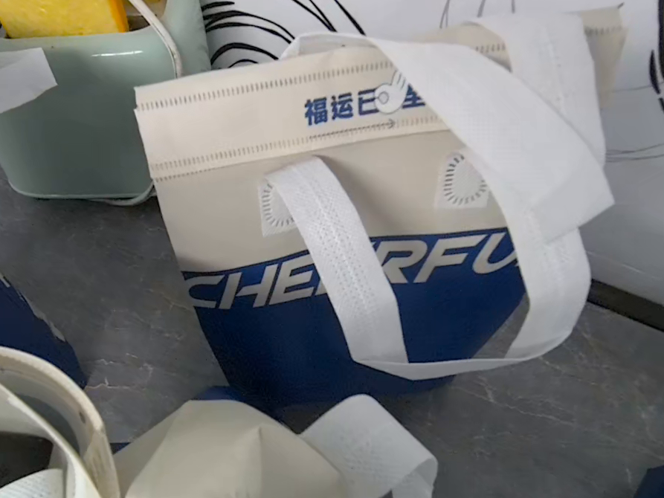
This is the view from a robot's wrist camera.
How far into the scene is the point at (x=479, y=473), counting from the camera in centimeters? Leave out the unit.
38.2
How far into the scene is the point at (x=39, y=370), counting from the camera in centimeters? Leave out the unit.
16.2
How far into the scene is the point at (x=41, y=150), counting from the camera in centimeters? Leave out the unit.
44.3
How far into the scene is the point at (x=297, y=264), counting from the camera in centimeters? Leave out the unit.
26.2
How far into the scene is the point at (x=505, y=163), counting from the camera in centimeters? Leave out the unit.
18.9
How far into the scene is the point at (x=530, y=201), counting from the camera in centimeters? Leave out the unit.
19.5
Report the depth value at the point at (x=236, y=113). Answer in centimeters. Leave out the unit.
21.4
